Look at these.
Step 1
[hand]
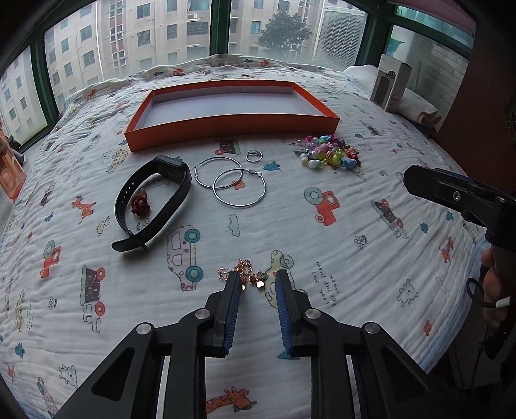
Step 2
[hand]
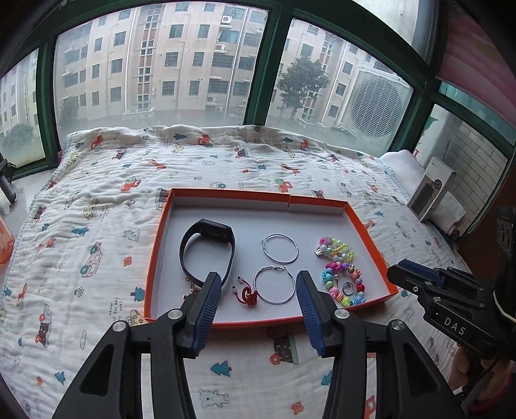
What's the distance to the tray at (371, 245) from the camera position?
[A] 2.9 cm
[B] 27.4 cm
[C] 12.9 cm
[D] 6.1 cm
B
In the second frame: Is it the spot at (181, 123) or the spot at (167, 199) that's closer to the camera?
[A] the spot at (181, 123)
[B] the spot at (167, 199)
B
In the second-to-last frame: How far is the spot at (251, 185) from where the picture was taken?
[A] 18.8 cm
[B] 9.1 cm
A
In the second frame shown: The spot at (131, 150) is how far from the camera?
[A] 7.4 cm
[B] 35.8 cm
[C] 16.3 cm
B
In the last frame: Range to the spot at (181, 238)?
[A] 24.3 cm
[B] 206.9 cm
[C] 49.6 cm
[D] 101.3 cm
A
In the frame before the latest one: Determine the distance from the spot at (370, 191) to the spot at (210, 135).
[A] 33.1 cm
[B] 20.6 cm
B
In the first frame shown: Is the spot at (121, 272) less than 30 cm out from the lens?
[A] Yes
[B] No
A
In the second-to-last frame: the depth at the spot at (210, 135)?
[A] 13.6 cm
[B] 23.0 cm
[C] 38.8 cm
B
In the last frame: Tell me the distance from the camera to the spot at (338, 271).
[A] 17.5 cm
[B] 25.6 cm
B
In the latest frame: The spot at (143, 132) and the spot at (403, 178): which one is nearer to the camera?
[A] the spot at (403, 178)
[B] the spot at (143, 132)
B
